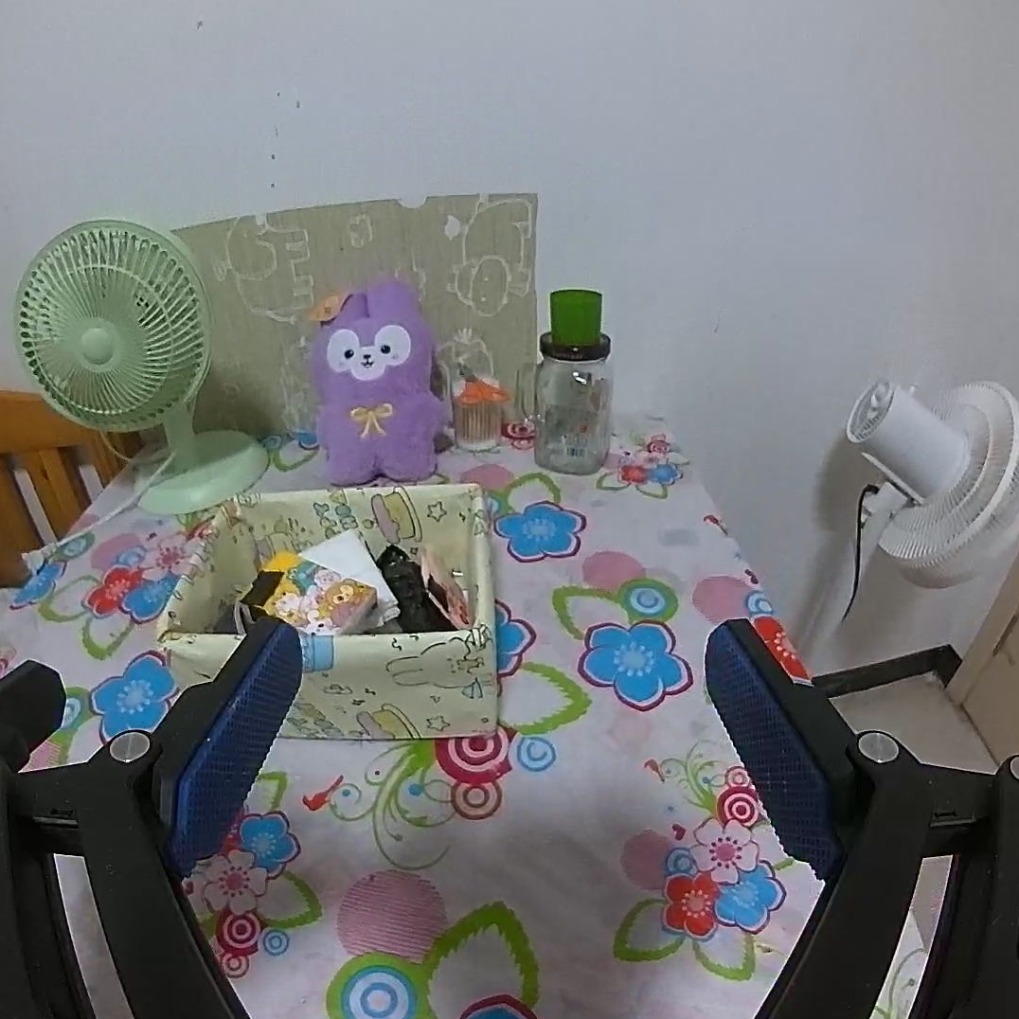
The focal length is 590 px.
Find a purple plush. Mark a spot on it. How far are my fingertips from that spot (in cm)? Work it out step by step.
Where the fingertips would meet: at (507, 629), depth ≈ 12.9 cm
Purple plush: at (383, 416), depth ≈ 58.7 cm
Forward = object depth - fingertip depth = 58.7 - 12.9 = 45.8 cm
Right of the fingertips ≈ -12.3 cm
Down from the fingertips ≈ -9.0 cm
Straight-line distance = sqrt(forward^2 + right^2 + down^2) = sqrt(45.8^2 + (-12.3)^2 + (-9.0)^2) = 48.3 cm
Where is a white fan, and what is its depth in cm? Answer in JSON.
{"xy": [961, 463], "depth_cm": 56.1}
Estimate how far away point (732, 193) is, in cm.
60.6
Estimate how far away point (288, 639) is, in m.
0.108
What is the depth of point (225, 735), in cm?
7.8
